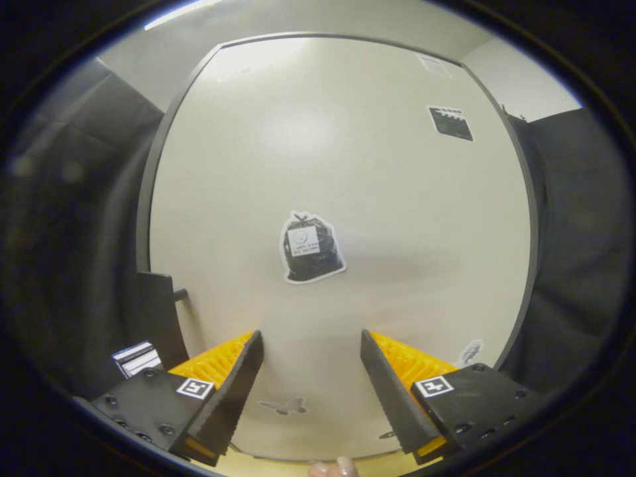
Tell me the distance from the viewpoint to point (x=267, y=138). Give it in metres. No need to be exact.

approximately 0.16 m

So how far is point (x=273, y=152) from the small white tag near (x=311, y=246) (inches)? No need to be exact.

approximately 4 in

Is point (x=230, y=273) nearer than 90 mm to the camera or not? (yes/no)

no

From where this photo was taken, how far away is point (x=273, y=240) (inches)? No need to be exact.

approximately 6 in

